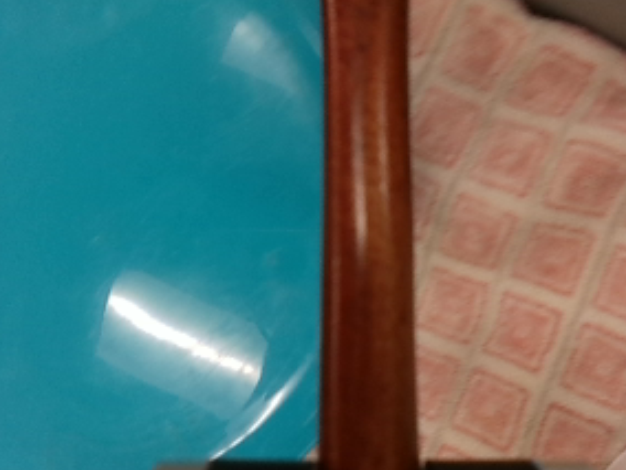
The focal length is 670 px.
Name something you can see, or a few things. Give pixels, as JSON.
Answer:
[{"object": "spoon handle", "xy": [364, 212]}]

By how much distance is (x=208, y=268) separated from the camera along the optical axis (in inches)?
7.48

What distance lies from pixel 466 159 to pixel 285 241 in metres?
0.054

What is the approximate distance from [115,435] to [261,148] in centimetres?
9.2

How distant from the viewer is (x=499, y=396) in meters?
0.184

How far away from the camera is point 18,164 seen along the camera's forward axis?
0.195 metres

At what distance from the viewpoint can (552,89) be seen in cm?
18.0

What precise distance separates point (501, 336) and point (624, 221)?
4.4 cm

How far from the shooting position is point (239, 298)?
189 millimetres

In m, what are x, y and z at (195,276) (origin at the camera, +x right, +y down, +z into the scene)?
(-0.033, 0.012, 0.191)

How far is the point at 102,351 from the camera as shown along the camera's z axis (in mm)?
195

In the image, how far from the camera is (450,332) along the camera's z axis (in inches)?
7.25

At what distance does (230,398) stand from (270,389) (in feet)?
0.039

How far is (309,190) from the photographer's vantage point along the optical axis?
18.5cm

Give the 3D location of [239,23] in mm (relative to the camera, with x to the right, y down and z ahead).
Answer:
(-20, -58, 185)
